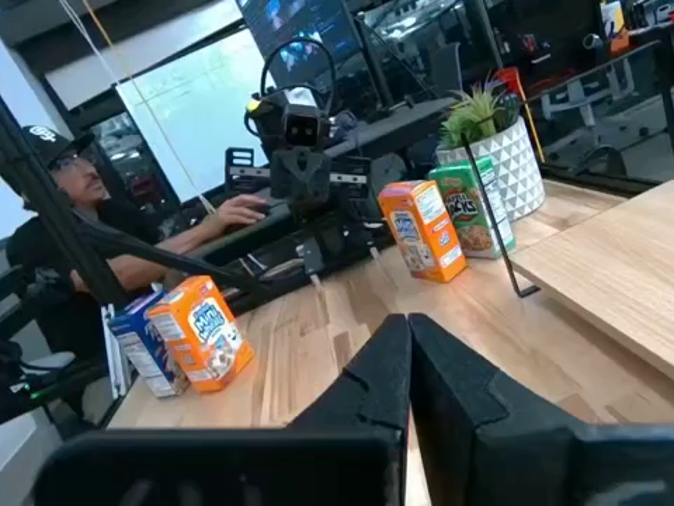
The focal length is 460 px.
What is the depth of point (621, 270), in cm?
35.6
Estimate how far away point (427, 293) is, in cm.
56.7
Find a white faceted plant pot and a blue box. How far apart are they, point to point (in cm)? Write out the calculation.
White faceted plant pot: at (507, 146), depth ≈ 62.0 cm
Blue box: at (132, 329), depth ≈ 54.9 cm
Difference in the image plane ≈ 53.1 cm
Depth difference = 62.0 − 54.9 = 7.1 cm
Total distance = √(difference in the image plane² + depth difference²) = √(53.1² + 7.1²) = 53.6 cm
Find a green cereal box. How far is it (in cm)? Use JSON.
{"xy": [454, 176], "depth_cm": 56.7}
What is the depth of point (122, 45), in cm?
276.9
